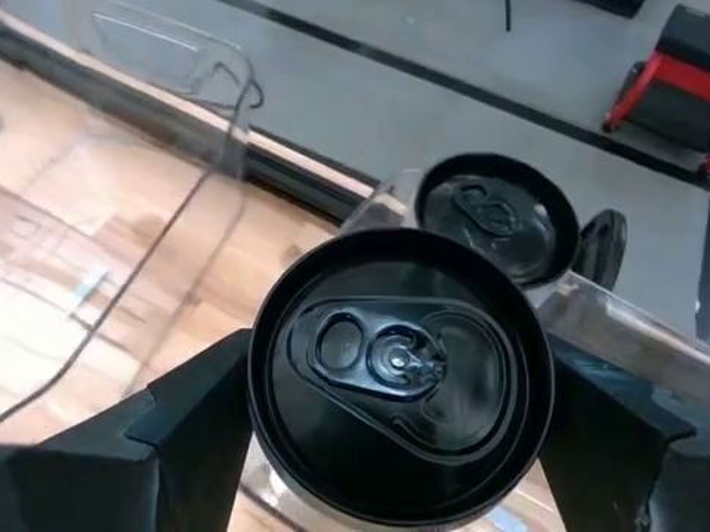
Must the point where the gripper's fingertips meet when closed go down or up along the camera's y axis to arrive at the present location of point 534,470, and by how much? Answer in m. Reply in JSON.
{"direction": "down", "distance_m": 0.097}

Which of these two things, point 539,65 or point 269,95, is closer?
point 269,95

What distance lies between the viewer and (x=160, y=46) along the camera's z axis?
0.288 m

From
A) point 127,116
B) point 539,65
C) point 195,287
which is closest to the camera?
point 195,287

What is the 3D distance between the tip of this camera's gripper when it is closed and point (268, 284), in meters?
0.214

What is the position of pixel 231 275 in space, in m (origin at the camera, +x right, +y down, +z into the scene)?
(-0.081, 0.006, 0.314)

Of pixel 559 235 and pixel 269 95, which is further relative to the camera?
pixel 269 95

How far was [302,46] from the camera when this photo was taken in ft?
5.920

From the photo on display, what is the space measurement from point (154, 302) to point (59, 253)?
0.246 ft

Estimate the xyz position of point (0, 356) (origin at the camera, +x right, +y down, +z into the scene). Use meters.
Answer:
(-0.206, 0.053, 0.269)

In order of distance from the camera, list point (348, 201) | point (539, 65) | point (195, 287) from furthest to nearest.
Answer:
point (539, 65)
point (348, 201)
point (195, 287)

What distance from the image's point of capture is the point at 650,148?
170.1 centimetres

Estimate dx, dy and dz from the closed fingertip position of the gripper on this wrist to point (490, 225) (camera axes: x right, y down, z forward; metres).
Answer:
(0.037, -0.032, 0.046)

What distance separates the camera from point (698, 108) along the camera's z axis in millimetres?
1655

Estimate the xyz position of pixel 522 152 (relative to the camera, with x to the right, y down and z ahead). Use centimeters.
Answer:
(55.9, -37.8, 162.7)

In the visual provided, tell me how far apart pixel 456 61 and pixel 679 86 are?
73.5cm

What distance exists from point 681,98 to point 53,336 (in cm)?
198.1

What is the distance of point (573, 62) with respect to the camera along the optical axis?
75.23 inches

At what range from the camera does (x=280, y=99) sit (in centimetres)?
164.9

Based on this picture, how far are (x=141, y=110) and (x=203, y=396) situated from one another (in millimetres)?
346

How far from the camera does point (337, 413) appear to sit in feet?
0.269

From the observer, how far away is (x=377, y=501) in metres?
0.077

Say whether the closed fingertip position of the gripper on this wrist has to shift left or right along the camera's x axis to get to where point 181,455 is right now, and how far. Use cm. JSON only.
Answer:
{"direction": "left", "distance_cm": 3.1}

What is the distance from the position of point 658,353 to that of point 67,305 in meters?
0.371

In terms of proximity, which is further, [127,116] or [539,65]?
[539,65]

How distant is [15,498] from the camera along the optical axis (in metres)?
0.038

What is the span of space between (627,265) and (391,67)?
41.56 inches
